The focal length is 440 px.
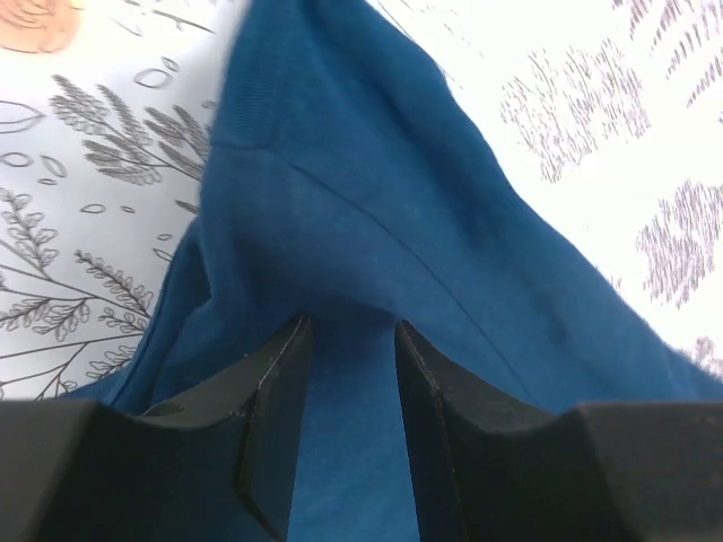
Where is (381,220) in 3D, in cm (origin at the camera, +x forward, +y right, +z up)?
(14.7, 0.9, 1.8)

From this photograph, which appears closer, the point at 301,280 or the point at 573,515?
the point at 573,515

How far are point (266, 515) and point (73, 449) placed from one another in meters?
0.06

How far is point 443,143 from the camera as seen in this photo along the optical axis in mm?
147

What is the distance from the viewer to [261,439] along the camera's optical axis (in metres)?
0.08

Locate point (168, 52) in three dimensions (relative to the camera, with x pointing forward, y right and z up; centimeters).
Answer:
(12.2, -5.1, 6.2)

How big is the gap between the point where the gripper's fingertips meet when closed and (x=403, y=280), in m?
0.03

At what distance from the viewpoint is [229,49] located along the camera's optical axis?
0.13 meters

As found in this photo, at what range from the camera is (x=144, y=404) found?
0.14m

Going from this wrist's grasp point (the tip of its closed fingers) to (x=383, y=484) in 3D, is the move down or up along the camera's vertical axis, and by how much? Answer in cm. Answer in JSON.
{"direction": "down", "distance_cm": 6.4}

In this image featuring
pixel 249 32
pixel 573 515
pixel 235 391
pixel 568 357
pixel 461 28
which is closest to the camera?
pixel 573 515

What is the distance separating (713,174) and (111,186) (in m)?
0.24

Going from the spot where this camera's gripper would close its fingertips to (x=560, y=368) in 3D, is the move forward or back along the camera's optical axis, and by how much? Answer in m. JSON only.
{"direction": "forward", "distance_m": 0.036}

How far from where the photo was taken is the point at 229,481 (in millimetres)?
62

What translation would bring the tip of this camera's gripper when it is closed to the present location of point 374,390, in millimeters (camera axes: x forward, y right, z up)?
(11, 9, -24)

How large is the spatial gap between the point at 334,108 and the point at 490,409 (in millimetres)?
100

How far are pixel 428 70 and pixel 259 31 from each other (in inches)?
2.09

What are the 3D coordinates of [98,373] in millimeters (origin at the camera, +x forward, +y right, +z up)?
(136, -79, -30)

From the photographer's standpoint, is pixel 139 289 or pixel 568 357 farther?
pixel 568 357

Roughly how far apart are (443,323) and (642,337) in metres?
0.10

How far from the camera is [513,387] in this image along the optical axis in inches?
7.09

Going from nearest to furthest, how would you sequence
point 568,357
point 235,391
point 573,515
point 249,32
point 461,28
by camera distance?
point 573,515, point 235,391, point 249,32, point 461,28, point 568,357

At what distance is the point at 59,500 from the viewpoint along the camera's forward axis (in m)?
0.03

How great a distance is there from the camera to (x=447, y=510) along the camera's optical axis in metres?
0.07

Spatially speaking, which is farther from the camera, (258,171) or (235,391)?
(258,171)

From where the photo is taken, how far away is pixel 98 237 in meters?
0.13

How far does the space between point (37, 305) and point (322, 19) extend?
4.64 inches
